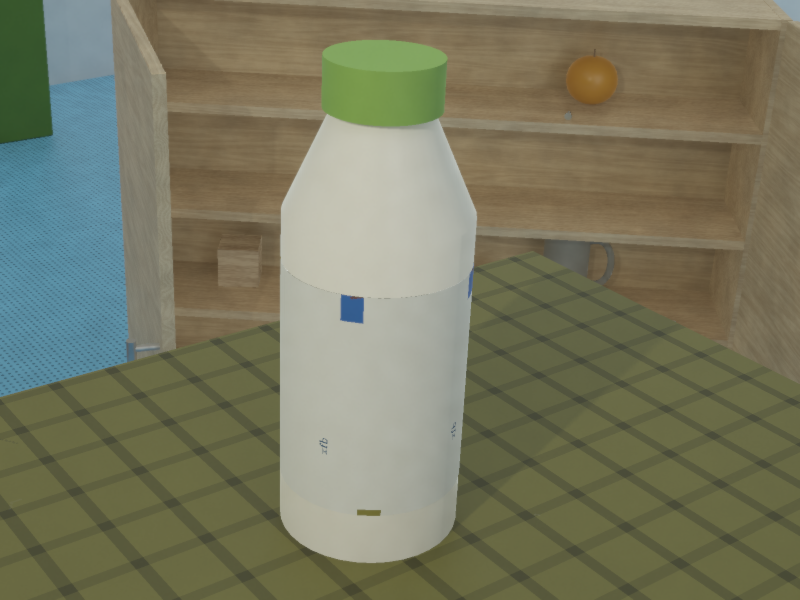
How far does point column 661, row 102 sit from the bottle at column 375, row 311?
150.8 cm
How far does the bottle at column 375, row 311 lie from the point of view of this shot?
31.0 cm
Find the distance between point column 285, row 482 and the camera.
34.8 cm
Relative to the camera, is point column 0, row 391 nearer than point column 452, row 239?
no
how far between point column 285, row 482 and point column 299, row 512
0.9 cm
